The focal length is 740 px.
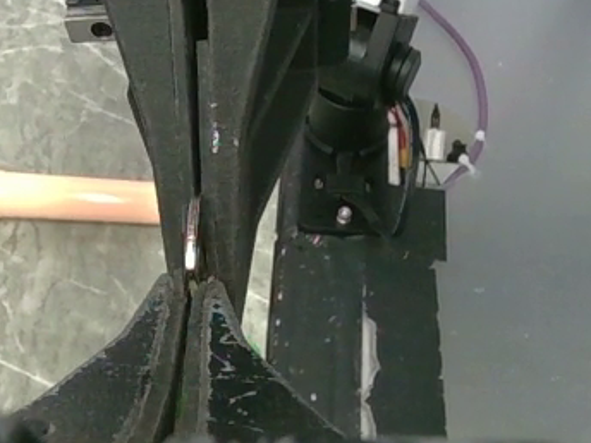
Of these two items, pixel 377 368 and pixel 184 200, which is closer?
pixel 184 200

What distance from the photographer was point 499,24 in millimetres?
709

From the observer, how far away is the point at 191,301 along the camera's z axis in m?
0.13

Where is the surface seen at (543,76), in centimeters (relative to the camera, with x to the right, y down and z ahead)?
(21.7, -12.9, 67.3)

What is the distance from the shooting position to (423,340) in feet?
1.71

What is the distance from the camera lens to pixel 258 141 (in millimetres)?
165

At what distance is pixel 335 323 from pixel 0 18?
449mm

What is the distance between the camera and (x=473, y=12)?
0.72m

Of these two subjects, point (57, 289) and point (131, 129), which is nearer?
point (57, 289)

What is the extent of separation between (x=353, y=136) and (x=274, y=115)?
406 millimetres

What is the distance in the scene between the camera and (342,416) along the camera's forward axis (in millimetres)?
489

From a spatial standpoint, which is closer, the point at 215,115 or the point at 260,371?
the point at 260,371

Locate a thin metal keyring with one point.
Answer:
(191, 239)

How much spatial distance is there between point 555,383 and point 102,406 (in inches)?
18.86

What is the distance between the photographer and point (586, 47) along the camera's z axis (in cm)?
69.7

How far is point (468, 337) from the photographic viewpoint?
1.723ft

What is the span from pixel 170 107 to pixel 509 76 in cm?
57.6

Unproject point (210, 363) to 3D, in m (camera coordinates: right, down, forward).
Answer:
(-0.011, 0.019, 0.098)
